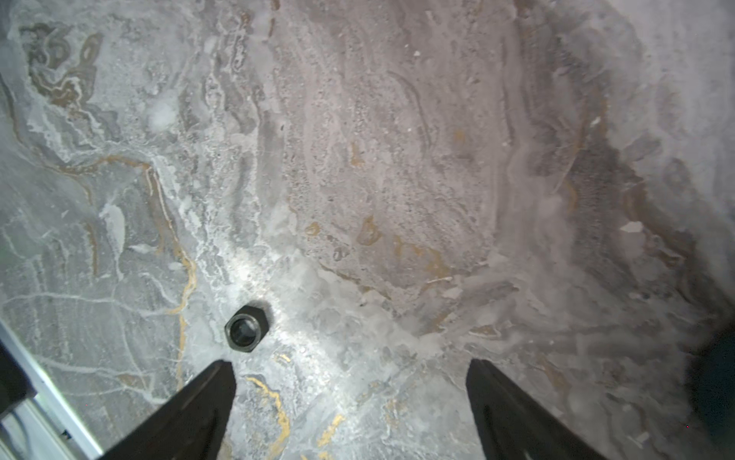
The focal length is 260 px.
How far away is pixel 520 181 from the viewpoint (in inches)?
5.89

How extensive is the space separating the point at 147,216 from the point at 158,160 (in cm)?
3.1

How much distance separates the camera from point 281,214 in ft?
0.493

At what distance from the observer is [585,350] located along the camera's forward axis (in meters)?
0.152

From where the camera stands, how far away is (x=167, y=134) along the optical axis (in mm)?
149

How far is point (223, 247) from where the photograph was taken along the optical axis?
15.1 centimetres

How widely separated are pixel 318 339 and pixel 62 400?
155mm

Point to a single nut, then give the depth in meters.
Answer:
(246, 327), 0.145 meters

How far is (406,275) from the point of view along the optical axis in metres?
0.151

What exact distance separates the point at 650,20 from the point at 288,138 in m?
0.219

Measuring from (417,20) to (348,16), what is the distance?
0.040 m

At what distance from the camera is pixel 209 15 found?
147mm

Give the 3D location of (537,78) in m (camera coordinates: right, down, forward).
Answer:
(0.107, -0.080, 0.149)

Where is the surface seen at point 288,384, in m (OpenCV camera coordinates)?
(-0.039, 0.087, 0.153)

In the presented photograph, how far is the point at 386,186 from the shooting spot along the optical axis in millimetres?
150
